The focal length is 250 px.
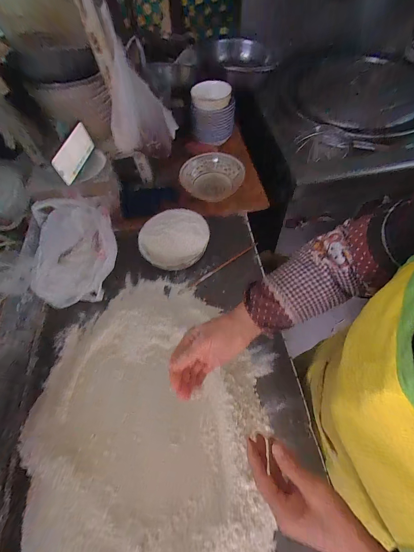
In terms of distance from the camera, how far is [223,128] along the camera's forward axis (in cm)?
84.4

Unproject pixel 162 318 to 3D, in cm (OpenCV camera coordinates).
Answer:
(-10.3, 9.8, 58.9)

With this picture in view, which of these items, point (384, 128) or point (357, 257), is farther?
point (384, 128)

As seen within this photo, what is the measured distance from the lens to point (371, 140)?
974mm

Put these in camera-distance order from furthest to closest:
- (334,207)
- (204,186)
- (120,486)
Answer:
(334,207) > (204,186) > (120,486)

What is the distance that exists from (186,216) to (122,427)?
516 mm

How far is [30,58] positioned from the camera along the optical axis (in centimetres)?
54.4

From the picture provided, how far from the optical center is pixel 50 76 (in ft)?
1.894

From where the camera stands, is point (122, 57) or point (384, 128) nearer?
point (122, 57)

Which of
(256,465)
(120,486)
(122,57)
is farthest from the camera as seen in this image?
(122,57)

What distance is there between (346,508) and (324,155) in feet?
3.403

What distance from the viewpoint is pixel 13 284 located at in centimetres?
53.6

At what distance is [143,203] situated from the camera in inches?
33.83

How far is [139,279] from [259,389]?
1.328ft

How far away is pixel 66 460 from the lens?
0.463 meters

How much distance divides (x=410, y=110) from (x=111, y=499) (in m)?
1.619

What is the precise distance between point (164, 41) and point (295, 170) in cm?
96.1

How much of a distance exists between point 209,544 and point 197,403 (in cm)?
19.6

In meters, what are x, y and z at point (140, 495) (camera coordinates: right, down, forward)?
(-0.115, 0.381, 0.439)

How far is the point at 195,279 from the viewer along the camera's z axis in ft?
2.241

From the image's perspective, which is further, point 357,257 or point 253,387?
point 253,387

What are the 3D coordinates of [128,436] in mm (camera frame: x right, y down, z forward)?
(-152, 312, 491)

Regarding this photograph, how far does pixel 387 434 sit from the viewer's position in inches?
8.19
